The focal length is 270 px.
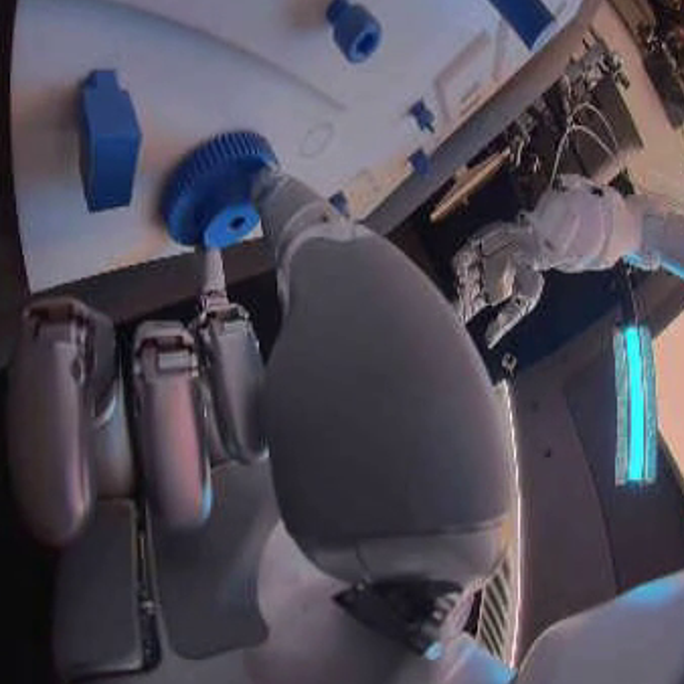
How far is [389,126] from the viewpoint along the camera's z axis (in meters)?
0.182

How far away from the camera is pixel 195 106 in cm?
6.7

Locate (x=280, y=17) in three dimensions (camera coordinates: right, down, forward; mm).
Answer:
(-14, -76, 55)

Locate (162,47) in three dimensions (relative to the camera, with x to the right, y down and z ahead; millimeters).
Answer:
(-44, -62, 43)

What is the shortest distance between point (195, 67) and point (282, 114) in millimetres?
52

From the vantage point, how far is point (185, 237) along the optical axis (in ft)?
0.357

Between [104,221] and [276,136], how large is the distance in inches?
3.41

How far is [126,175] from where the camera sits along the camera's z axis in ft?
0.154

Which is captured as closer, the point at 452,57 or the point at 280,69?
the point at 280,69

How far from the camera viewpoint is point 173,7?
3.4 centimetres

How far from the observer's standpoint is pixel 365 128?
0.164 meters

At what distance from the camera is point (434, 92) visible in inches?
6.83

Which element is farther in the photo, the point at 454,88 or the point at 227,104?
the point at 454,88

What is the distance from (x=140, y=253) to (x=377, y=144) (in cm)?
18.8

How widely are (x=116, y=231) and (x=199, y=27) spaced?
8.4cm

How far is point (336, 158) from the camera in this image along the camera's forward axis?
6.91 inches

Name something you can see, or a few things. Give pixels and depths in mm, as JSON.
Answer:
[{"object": "blue block", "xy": [110, 136], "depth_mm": 36}]
